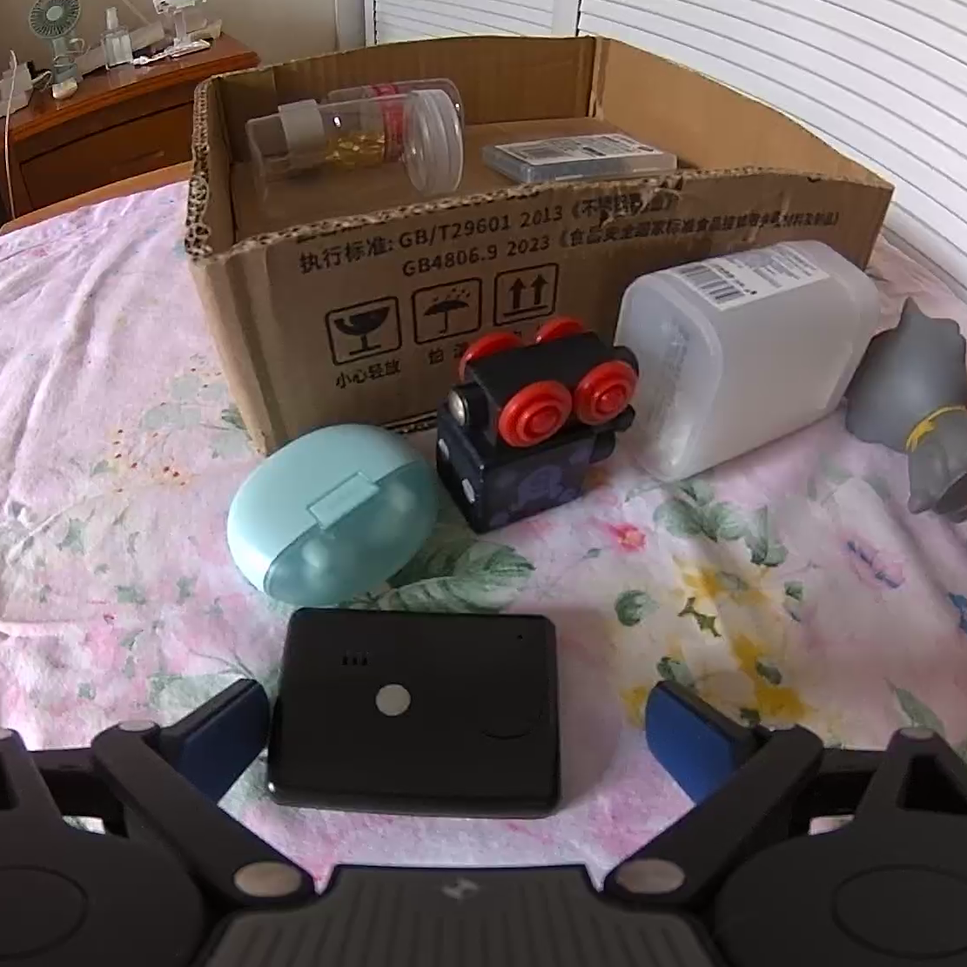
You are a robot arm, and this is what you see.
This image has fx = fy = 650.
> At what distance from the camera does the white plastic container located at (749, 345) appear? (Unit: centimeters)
Along the camera's viewing axis, the white plastic container located at (749, 345) is 15.5 centimeters out.
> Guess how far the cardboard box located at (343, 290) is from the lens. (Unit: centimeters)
In camera coordinates, the cardboard box located at (343, 290) has a depth of 15.5 centimeters.
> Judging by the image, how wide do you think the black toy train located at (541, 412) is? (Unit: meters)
Measured across, the black toy train located at (541, 412) comes to 0.058 meters.
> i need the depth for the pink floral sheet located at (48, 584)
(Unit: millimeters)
The pink floral sheet located at (48, 584) is at a depth of 170 millimeters.
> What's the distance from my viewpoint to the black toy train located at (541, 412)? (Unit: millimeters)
Looking through the camera, the black toy train located at (541, 412) is about 151 millimeters away.
